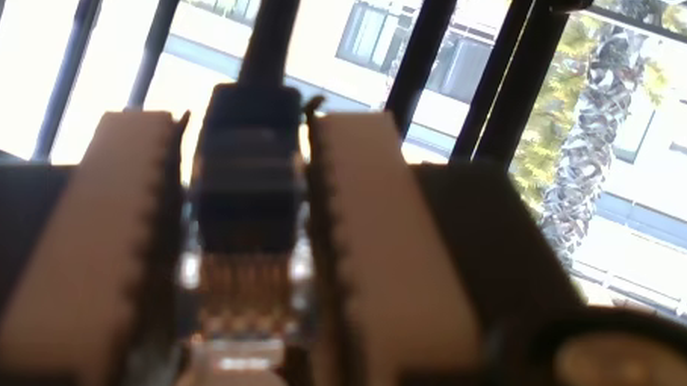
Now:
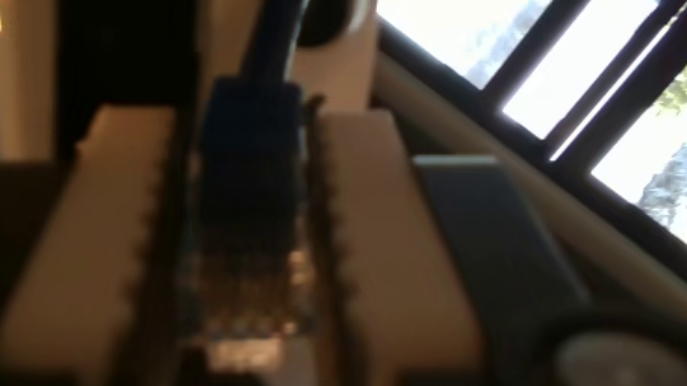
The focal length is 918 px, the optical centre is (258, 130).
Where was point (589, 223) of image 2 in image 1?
hidden
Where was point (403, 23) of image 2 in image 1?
hidden
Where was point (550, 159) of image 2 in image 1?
hidden
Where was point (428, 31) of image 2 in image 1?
hidden
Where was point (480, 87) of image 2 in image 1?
hidden
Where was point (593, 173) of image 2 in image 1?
hidden
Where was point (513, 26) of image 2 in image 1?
hidden
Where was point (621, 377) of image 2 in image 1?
on the gripper
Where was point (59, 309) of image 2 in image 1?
on the gripper
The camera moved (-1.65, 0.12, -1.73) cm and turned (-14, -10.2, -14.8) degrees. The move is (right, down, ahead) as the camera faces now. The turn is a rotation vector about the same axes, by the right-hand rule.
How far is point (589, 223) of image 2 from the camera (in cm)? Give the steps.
Same point in image 1: hidden, so can't triangulate
Depth by eye ~ 230.7 cm
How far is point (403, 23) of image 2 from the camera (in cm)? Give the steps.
Same point in image 1: hidden, so can't triangulate
Depth by eye ~ 262.9 cm
